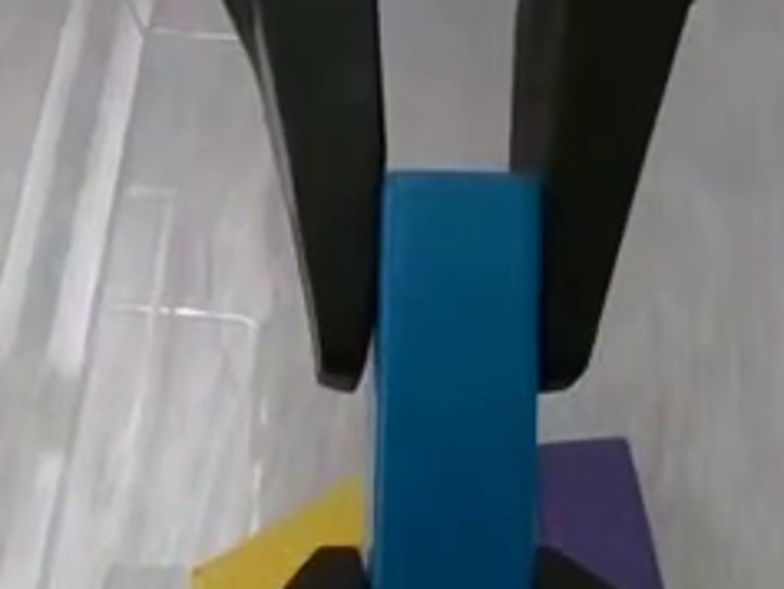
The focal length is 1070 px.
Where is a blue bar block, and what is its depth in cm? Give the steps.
Pixel: (454, 488)
Edges: (372, 520), (534, 523)
Apparent size = √((534 - 372)² + (523 - 520)²) = 162 px
Real size ≈ 1.4 cm
Distance from the camera = focal length × real size / apparent size = 1070 × 1.4 / 162 = 9.2 cm
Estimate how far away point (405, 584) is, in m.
0.09
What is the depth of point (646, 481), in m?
0.28
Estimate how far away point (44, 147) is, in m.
0.32
